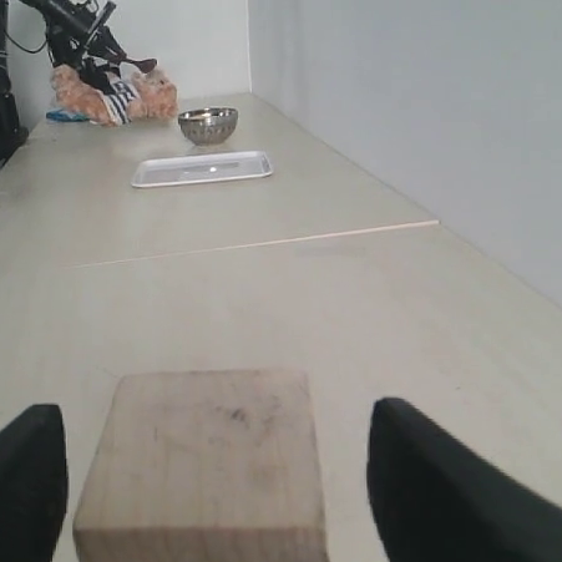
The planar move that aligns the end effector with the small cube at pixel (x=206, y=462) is 0.002 m to the left and 0.001 m down.
